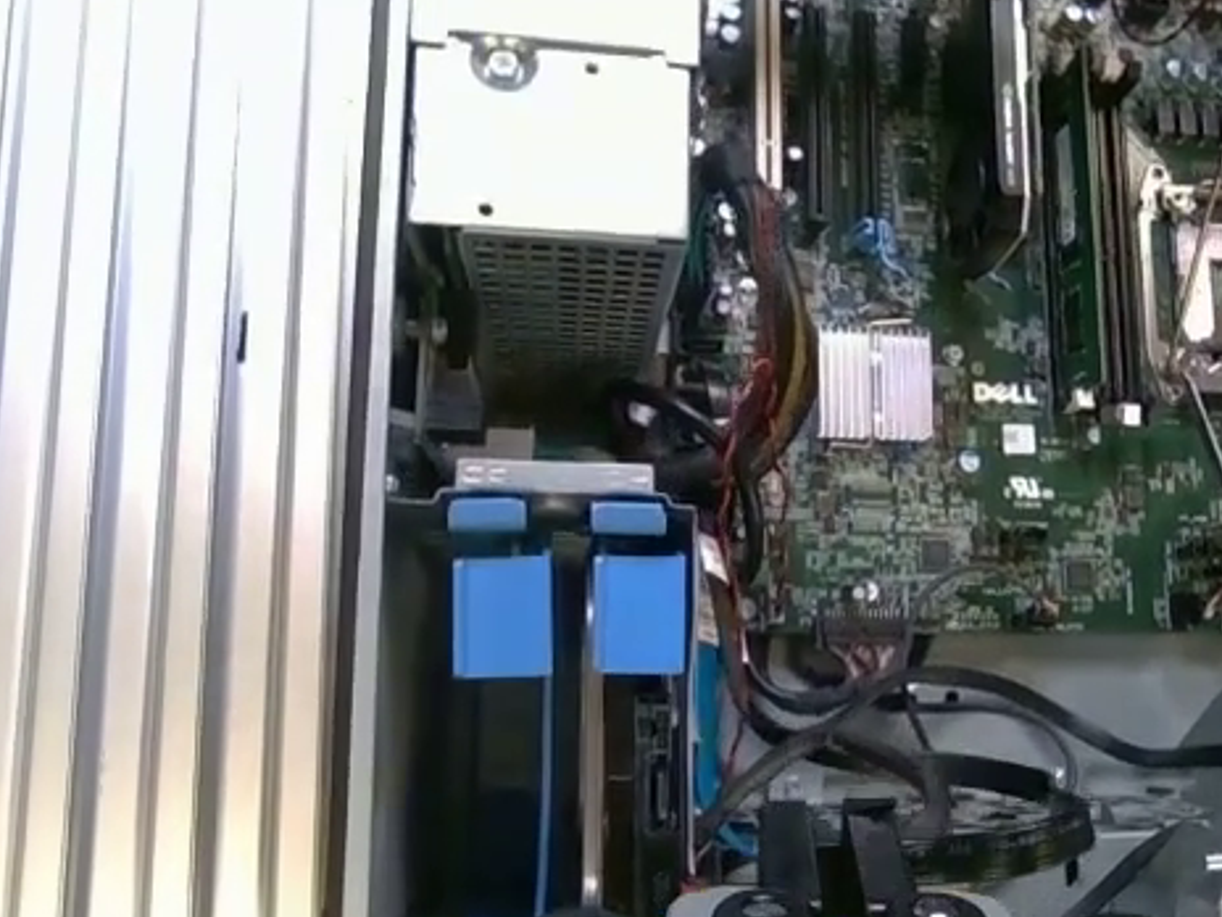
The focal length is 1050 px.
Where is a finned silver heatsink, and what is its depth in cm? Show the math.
Position in the image: (875, 370)
Edge pixels: (875, 330), (875, 441)
Apparent size = 441 - 330 = 111 px
Actual size ≈ 4.2 cm
Depth = focal length * actual size / apparent size = 1050 * 4.2 / 111 = 39.7 cm
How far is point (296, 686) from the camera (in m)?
0.36
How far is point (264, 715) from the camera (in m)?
0.36
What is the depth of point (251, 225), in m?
0.38
